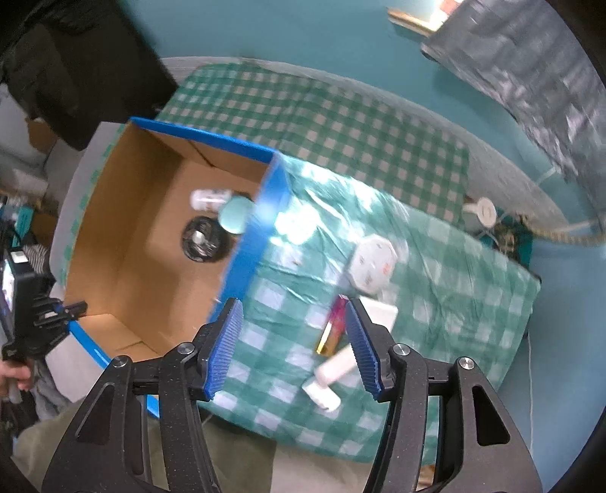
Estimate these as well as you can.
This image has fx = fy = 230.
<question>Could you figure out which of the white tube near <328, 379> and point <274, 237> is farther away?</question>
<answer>point <274, 237></answer>
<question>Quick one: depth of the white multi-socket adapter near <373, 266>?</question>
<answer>roughly 0.265 m</answer>
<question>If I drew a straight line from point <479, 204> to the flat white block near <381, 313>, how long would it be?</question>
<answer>roughly 0.821 m</answer>
